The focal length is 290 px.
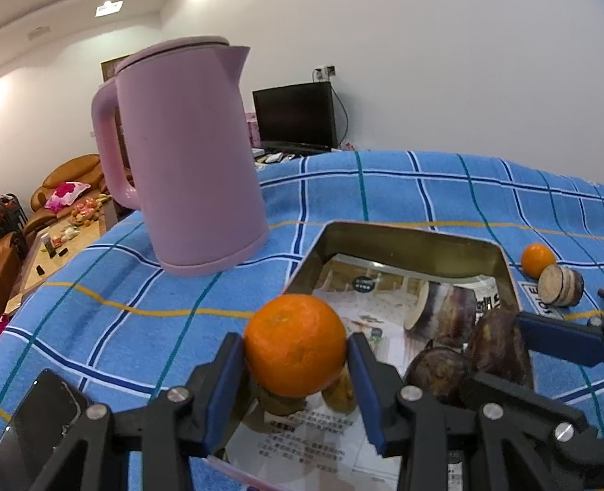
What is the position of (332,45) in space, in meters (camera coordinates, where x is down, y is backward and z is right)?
(-1.276, -1.470, 0.197)

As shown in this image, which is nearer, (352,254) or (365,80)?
(352,254)

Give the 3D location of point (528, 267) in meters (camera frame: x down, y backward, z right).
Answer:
(0.016, -0.211, 0.222)

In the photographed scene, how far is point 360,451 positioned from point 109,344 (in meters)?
0.21

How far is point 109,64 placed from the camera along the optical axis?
265.1 centimetres

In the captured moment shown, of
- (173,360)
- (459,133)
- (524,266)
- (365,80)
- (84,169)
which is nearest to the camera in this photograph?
(173,360)

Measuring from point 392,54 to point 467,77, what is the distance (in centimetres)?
43.9

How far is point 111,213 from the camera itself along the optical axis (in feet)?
5.03

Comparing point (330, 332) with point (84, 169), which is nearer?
point (330, 332)

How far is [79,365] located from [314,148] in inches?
71.60

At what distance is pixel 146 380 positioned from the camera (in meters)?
0.16

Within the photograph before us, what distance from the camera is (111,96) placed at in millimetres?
217

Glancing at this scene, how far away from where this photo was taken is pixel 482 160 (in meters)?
0.35

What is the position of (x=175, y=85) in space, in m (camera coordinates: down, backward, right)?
(-0.134, -0.190, -0.102)

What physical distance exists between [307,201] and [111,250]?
0.25 metres

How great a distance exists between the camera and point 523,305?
0.18 metres

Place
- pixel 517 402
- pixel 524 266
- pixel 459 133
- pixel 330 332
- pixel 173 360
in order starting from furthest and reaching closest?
pixel 459 133 → pixel 524 266 → pixel 173 360 → pixel 330 332 → pixel 517 402

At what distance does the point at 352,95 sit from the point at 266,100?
67.8 cm

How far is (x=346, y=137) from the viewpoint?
1.75m

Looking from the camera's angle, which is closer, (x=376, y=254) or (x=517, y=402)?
(x=517, y=402)

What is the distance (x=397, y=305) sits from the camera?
206mm

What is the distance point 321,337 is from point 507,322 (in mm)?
79

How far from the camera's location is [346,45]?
4.603 feet
